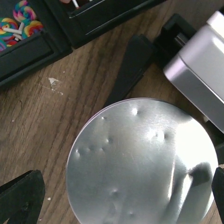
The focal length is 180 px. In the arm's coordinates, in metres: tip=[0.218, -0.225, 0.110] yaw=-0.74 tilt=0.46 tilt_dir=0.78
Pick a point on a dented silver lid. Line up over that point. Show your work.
Dented silver lid: at (139, 159)
Going straight down, the gripper lands at: (128, 178)
Gap right in the image ≈ 0.007 m
Gap up in the image ≈ 0.010 m
Image right, in the arm's axes = (cos(yaw), sin(yaw)) = (cos(-0.74), sin(-0.74)) = (0.738, -0.674)
Image up, in the arm's axes = (-sin(yaw), cos(yaw)) = (0.674, 0.738)
Move = gap right × image right + gap up × image up = 0.007 × (0.738, -0.674) + 0.010 × (0.674, 0.738) = (0.012, 0.003) m
Target = tip + move = (0.218, -0.225) + (0.012, 0.003) = (0.230, -0.222) m
Distance to move = √(0.012² + 0.003²) = 0.012 m
Lined up before moving (within 0.02 m)? 0.012 < 0.02, so yes
